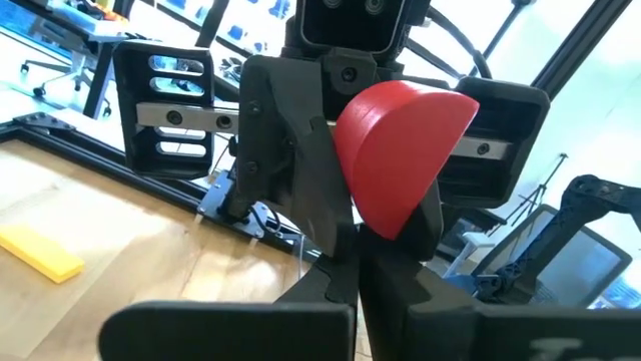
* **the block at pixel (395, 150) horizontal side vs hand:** right
